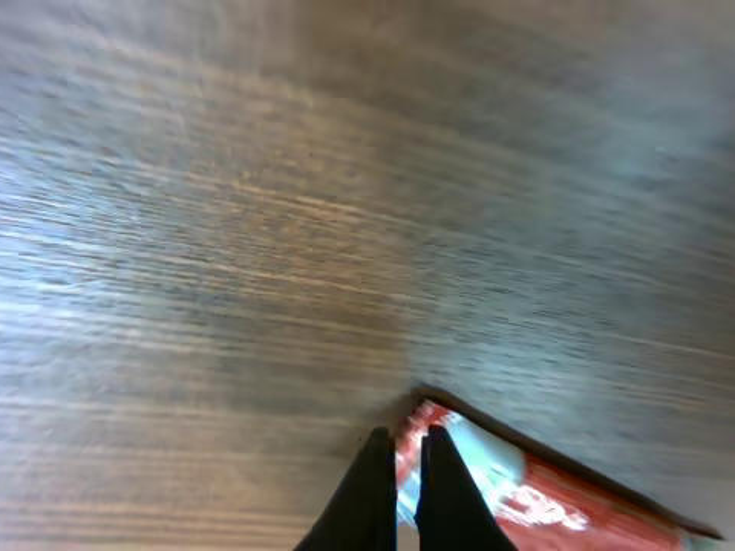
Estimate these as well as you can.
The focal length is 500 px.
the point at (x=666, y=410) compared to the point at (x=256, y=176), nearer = point at (x=256, y=176)
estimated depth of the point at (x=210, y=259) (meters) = 0.085
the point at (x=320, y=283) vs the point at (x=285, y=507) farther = point at (x=285, y=507)
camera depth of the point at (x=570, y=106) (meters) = 0.077
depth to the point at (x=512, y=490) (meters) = 0.122
